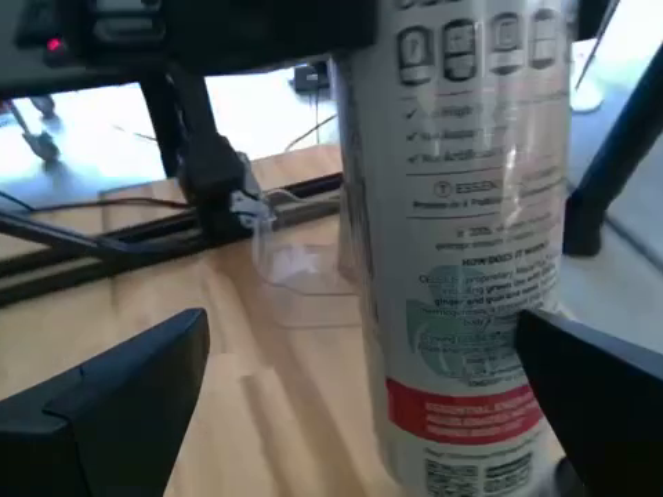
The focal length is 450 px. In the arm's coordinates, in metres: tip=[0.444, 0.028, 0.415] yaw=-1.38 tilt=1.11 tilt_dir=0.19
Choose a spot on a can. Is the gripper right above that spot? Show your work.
Can: pixel (453, 90)
Where the gripper would land: (363, 365)
Gap right in the image: about 0.015 m
Gap up in the image: about 0.024 m
Image right, in the arm's axes = (cos(yaw), sin(yaw)) = (cos(-1.38), sin(-1.38)) = (0.190, -0.982)
Image up, in the arm's axes = (-sin(yaw), cos(yaw)) = (0.982, 0.190)
Move = gap right * image right + gap up * image up = 0.015 * (0.190, -0.982) + 0.024 * (0.982, 0.190) = (0.026, -0.010) m
Target = tip + move = (0.444, 0.028) + (0.026, -0.010) = (0.470, 0.018) m
Length of the move = sqrt(0.026^2 + (-0.010)^2) = 0.028 m
Lined up (within 0.02 m)? 0.028 >= 0.02, so no
